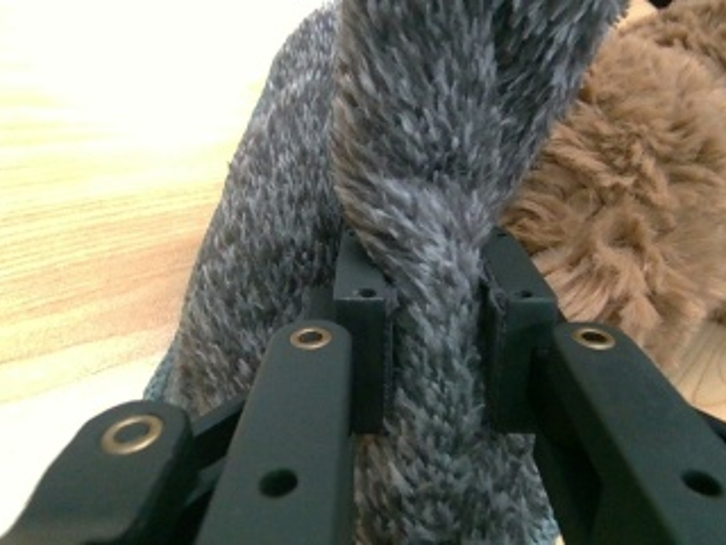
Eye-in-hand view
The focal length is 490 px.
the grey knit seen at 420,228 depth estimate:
8.8 cm
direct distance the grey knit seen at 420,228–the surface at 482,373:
2.8 cm
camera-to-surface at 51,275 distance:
16.8 cm
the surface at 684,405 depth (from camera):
5.9 cm
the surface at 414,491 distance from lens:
8.5 cm
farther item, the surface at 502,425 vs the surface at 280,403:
the surface at 502,425
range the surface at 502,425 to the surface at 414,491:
1.9 cm
